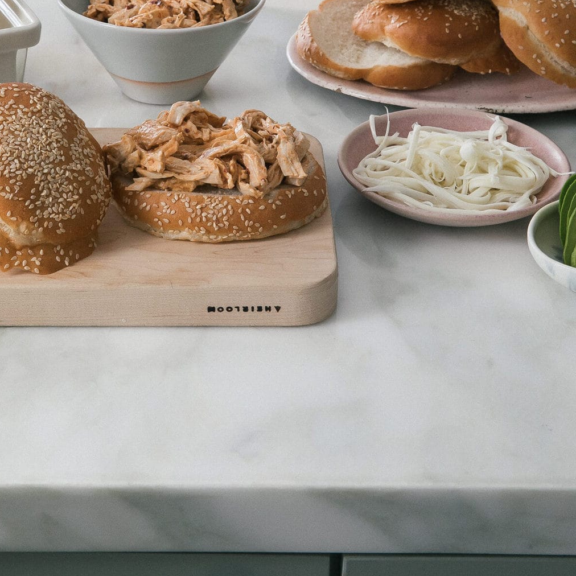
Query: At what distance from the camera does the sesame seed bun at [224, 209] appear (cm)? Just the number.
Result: 82.5
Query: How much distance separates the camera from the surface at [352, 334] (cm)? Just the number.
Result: 80.8
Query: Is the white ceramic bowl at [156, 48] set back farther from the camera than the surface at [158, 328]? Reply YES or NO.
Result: YES
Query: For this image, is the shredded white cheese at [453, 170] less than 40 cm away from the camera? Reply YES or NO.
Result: NO
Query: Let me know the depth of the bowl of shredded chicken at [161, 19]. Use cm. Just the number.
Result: 97.8
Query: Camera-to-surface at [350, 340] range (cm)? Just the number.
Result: 80.4
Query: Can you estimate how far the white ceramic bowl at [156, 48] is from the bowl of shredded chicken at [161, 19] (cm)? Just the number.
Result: 2.6
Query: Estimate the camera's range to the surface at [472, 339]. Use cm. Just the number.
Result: 80.5
